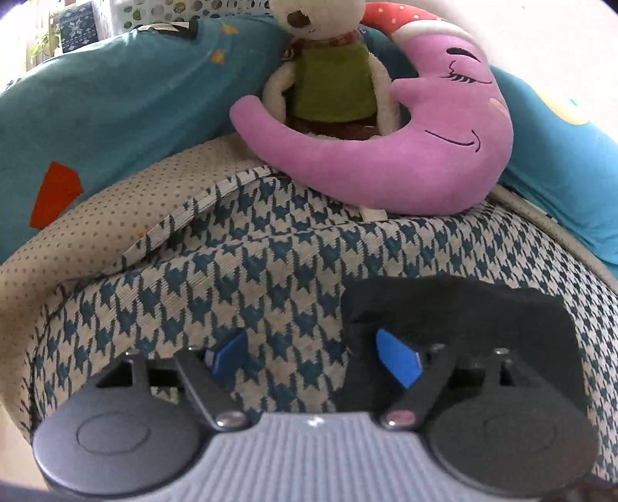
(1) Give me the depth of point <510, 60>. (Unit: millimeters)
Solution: roughly 304 mm
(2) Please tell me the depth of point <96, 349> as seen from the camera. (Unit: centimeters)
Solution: roughly 14.0 cm
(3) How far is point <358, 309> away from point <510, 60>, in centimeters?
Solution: roughly 49.9 cm
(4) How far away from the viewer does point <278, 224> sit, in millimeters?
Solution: roughly 235 mm
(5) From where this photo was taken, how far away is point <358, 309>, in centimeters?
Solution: roughly 16.4 cm
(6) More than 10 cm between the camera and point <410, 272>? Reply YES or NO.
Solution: YES
